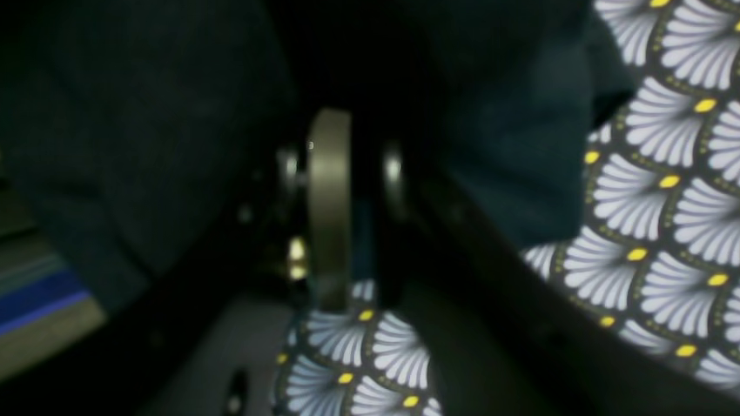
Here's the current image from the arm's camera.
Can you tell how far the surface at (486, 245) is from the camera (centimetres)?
7.3

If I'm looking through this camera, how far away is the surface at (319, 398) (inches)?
7.7

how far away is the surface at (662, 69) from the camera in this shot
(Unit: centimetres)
15.6

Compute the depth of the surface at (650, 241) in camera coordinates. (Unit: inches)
6.7

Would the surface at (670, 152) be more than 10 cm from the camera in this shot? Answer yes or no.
Yes

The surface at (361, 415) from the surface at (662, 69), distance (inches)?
6.6

